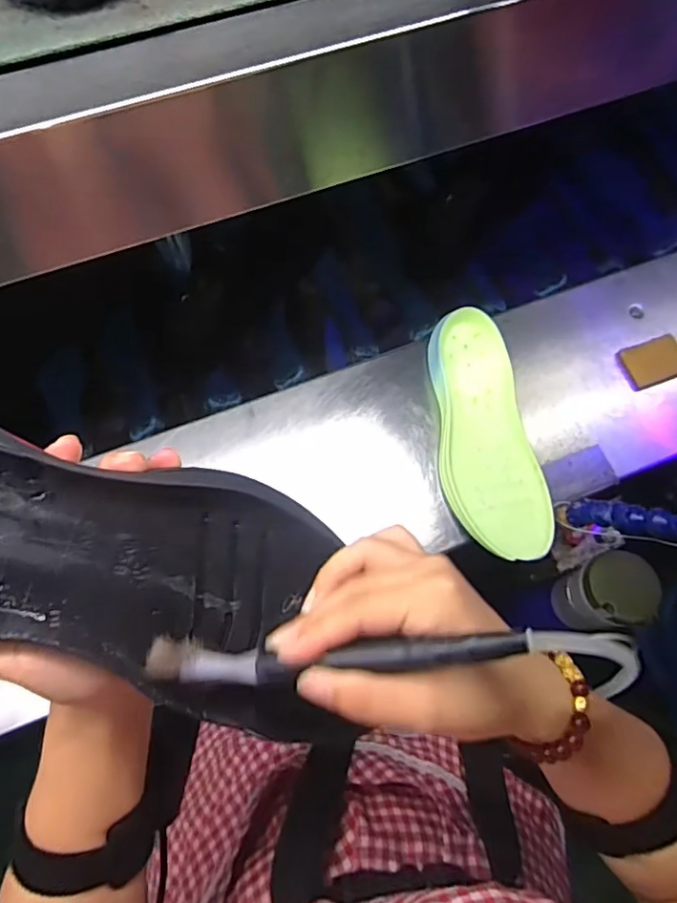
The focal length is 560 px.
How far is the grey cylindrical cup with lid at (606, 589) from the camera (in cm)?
65.8
